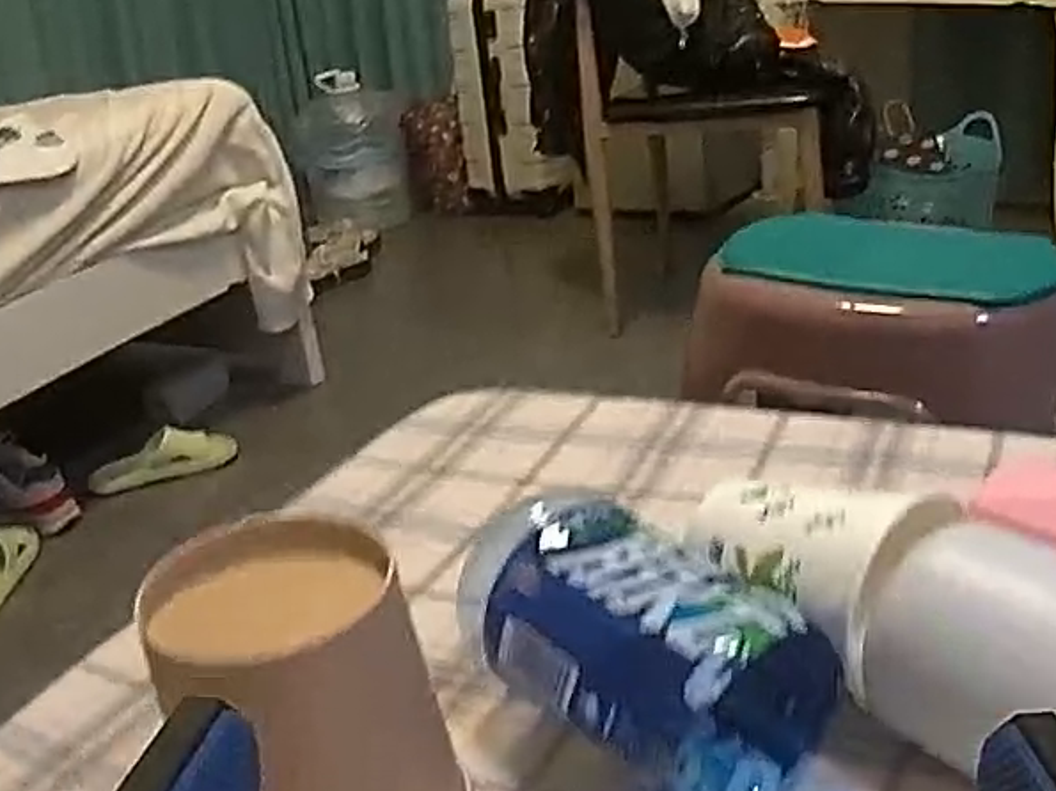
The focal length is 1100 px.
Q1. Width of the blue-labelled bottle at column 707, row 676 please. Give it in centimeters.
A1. Roughly 5.8 centimeters.

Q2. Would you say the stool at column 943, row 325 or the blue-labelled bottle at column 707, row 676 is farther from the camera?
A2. I think the stool.

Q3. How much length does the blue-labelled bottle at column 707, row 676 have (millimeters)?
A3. Roughly 119 millimeters.

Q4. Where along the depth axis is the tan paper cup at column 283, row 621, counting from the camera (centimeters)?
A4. About 27.0 centimeters from the camera.

